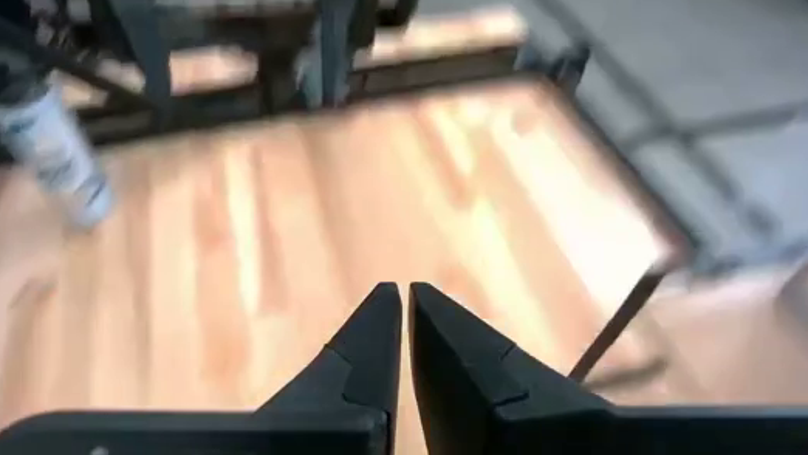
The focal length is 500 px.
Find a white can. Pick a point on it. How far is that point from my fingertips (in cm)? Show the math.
Where the fingertips would meet: pixel (414, 307), depth ≈ 10.9 cm
White can: pixel (33, 119), depth ≈ 43.6 cm
Forward = object depth - fingertip depth = 43.6 - 10.9 = 32.7 cm
Right of the fingertips ≈ -30.1 cm
Down from the fingertips ≈ -10.7 cm
Straight-line distance = √(forward² + right² + down²) = √(32.7² + (-30.1)² + (-10.7)²) = 45.7 cm
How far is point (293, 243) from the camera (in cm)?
52.1
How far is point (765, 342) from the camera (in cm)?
28.9
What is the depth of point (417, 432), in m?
0.399
